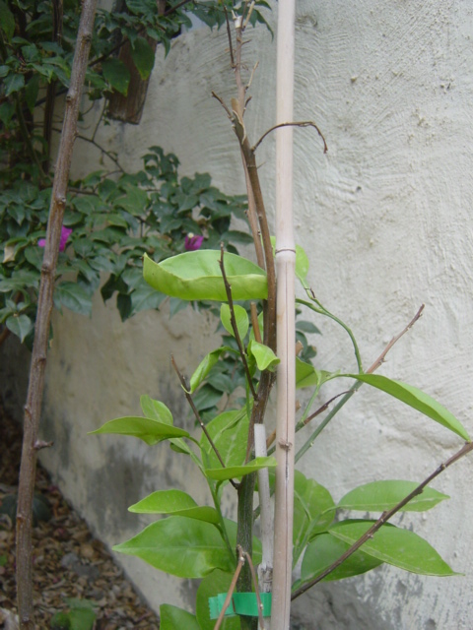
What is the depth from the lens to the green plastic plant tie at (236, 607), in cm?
59.3
